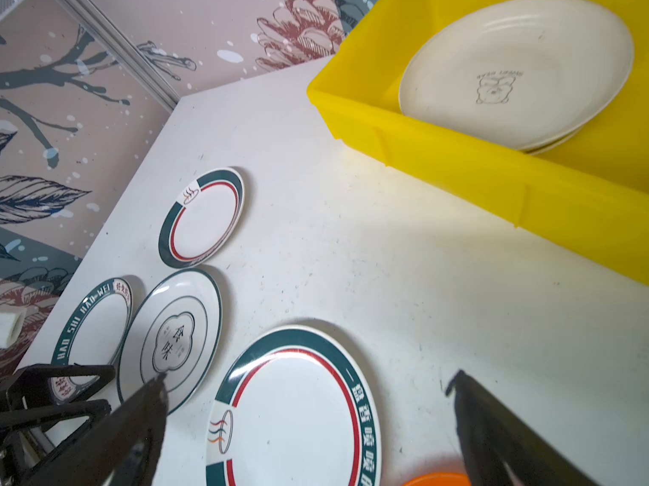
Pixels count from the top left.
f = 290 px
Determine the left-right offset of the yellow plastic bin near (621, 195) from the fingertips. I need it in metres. Right by 0.18 metres
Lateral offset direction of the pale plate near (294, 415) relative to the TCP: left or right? Left
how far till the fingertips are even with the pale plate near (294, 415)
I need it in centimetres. Approximately 11 centimetres
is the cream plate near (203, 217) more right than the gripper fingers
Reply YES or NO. NO
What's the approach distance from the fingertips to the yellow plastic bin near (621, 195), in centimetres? Approximately 9 centimetres
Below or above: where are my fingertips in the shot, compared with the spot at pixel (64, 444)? Above
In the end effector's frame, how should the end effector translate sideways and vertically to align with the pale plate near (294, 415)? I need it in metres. Left by 0.01 metres / down by 0.19 metres
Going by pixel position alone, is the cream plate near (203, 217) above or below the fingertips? Above
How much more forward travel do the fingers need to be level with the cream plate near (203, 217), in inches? Approximately 15 inches
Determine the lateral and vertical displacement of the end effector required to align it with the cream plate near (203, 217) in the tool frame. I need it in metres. Left by 0.18 metres / down by 0.12 metres
